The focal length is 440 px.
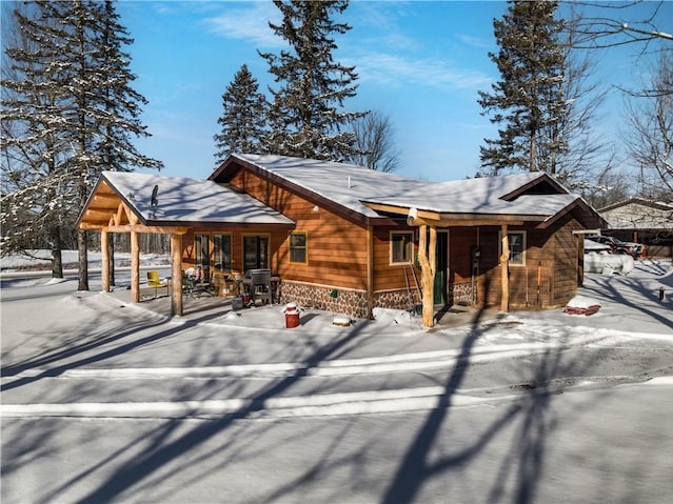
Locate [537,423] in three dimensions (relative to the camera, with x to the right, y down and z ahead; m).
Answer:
(2.38, 2.03, 5.21)

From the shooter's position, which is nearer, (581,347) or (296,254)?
(581,347)

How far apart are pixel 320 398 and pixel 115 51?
69.4ft

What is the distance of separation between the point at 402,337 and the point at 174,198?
8465mm

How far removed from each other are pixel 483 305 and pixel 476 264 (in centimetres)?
124

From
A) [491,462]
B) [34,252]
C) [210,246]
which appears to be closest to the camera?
[491,462]

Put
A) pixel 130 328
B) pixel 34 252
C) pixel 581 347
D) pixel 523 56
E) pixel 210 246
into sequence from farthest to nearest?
pixel 34 252, pixel 523 56, pixel 210 246, pixel 130 328, pixel 581 347

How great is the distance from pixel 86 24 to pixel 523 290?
2079cm

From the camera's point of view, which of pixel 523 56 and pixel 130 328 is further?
pixel 523 56

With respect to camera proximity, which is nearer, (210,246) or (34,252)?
(210,246)

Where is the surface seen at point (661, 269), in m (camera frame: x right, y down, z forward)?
(18.23, 1.00, 24.61)

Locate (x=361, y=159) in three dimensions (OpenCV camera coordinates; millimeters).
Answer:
(2175, -7998, 37903)

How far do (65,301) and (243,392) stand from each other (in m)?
11.5

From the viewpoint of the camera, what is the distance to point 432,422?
17.3 ft

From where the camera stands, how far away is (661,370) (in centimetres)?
733

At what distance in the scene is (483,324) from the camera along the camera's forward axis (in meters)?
10.5

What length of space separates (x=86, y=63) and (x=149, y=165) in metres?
5.03

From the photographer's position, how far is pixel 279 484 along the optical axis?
3.90 meters

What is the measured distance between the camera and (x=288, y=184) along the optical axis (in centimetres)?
1300

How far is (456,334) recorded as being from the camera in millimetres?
9560

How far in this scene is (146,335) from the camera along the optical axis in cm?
997

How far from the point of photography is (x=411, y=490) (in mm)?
3793

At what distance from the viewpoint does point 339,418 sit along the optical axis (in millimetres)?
5438
